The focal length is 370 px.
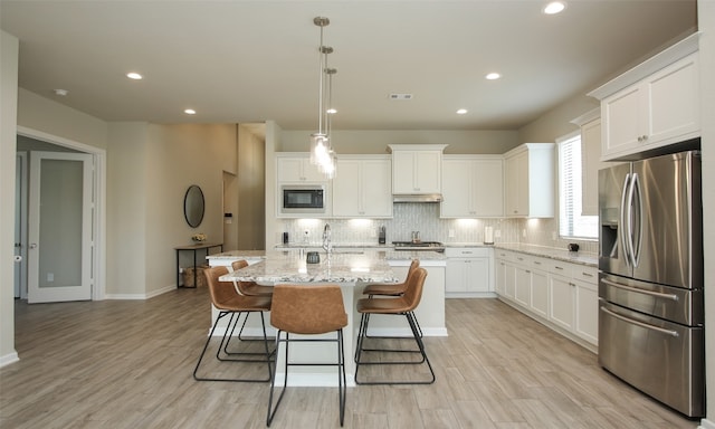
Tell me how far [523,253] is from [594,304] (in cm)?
146

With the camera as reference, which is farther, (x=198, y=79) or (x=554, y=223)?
(x=554, y=223)

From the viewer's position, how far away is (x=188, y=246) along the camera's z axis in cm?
689

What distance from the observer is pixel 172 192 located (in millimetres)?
6531

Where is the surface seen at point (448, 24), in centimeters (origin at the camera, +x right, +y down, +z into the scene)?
(72, -151, 293)

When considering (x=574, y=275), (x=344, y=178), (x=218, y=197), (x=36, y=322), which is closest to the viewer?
(x=574, y=275)

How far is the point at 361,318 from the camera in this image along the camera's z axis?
3.79m

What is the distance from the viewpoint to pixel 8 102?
317 cm

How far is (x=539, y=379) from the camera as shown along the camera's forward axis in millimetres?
2898

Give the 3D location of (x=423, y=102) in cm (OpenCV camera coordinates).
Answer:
(88, -149, 492)

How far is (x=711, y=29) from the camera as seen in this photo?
2148 millimetres

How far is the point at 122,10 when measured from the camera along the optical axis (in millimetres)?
2750

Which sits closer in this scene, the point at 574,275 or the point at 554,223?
the point at 574,275

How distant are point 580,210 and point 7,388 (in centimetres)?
576

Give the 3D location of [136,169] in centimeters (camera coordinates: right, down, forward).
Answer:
(-348, -71, 583)

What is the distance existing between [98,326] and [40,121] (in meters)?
2.67

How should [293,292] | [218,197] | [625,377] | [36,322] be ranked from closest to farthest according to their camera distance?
[293,292] → [625,377] → [36,322] → [218,197]

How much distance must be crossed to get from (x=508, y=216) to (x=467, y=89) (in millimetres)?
2385

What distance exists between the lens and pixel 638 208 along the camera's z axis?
2609mm

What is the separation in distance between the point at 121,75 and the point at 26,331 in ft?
9.92

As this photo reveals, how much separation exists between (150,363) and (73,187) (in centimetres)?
389

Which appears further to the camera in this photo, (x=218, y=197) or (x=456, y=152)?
(x=218, y=197)

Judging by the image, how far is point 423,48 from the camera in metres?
3.36
